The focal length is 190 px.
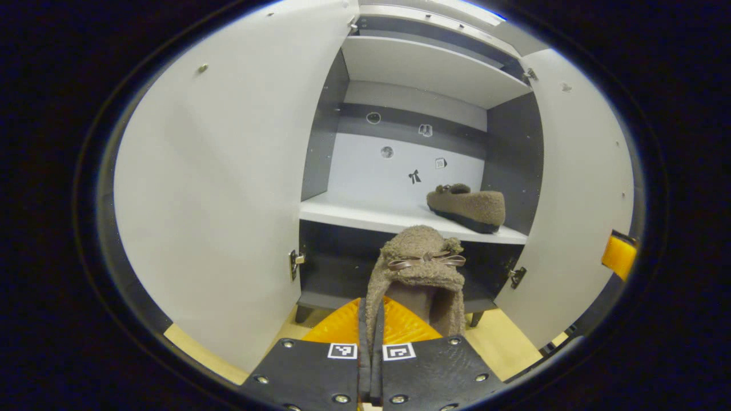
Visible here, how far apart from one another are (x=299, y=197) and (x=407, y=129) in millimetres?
444

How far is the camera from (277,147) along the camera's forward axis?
0.18 meters

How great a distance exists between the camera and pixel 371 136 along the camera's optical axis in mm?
537

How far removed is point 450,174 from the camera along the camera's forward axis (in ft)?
1.83

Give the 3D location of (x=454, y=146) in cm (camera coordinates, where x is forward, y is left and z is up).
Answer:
(53.6, -30.2, 24.1)

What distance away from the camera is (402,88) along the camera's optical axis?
491 mm

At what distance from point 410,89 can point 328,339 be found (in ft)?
2.34

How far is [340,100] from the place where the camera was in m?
0.45

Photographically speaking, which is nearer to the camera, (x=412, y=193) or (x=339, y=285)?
(x=339, y=285)

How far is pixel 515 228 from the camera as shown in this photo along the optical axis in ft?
1.14

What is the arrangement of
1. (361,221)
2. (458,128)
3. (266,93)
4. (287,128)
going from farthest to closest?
(458,128) > (361,221) > (287,128) > (266,93)

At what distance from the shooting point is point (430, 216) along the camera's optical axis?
0.40 metres

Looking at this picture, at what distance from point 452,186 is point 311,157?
31.9 cm

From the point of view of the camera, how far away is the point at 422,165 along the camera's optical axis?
55.6cm

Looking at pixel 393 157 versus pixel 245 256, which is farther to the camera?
pixel 393 157

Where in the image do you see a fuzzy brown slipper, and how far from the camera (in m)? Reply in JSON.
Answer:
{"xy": [420, 274], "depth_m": 0.127}

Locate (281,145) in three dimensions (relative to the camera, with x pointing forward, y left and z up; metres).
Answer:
(0.183, 0.098, 0.082)

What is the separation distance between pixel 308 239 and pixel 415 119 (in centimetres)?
52.0
